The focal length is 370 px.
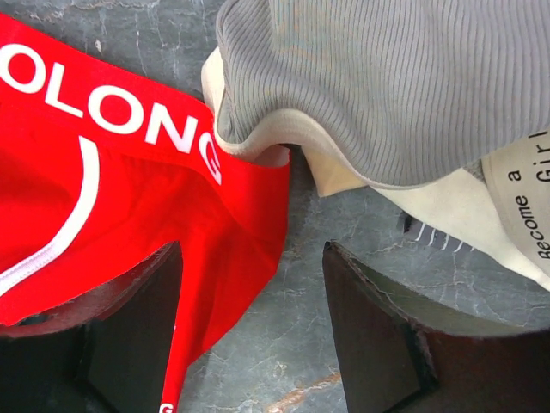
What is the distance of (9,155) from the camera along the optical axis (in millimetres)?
172

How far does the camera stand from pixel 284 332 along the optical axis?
0.185 meters

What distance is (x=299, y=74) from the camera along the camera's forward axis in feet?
0.377

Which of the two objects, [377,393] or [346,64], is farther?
[346,64]

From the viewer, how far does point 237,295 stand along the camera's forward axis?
0.574ft

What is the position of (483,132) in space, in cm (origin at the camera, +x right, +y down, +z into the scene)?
(5.5, -2.0, 10.1)

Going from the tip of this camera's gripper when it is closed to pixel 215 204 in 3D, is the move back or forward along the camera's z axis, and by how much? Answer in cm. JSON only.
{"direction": "forward", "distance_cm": 2.6}

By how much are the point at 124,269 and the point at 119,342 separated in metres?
0.102

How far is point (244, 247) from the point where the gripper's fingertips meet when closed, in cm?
2.5

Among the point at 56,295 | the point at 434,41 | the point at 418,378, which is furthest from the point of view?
the point at 56,295

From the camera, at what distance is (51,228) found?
0.174 m

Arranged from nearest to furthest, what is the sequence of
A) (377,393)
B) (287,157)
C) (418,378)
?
(418,378) → (377,393) → (287,157)

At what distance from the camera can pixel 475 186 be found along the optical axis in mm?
140

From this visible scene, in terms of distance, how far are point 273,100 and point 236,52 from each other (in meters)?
0.021

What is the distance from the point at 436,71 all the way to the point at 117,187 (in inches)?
5.52

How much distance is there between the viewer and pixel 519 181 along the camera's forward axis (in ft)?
0.411

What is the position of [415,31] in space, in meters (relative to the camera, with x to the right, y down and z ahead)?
(0.041, -0.051, 0.111)

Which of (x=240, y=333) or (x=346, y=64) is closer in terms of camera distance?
(x=346, y=64)

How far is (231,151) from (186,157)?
0.041 meters

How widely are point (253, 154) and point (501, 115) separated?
0.248ft

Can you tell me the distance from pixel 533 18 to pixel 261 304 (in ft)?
0.487

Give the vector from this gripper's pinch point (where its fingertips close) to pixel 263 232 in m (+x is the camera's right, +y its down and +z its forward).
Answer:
(0.004, -0.006, 0.012)

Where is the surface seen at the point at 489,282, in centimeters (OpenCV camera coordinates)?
(10.0, 3.6, 17.8)

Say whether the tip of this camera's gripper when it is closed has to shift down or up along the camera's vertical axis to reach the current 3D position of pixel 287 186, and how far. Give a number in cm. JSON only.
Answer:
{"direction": "up", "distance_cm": 2.5}

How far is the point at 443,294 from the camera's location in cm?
17.9

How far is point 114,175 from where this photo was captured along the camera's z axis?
17.0 centimetres
